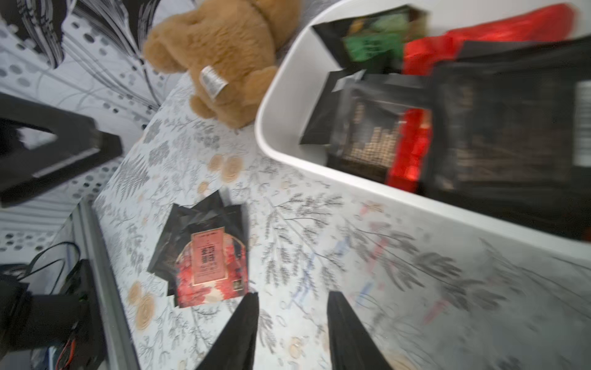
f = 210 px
In the wrist camera's image, what's the vertical gap between the white storage box located at column 292, row 95 and the gripper's pointing direction, in cm? Roughly is fine. Say it as you would aloud. Seven centimetres up
What's the fingertip-to-target distance if the target is the brown teddy bear located at column 220, row 41, in cm? Roughly is fine. Say it as you would aloud. Twenty-three centimetres
how far in front of the tool tip is the white storage box located at column 292, row 95, along the approach
In cm, please. Roughly is fine. Say it as you would aloud. Seventeen centimetres
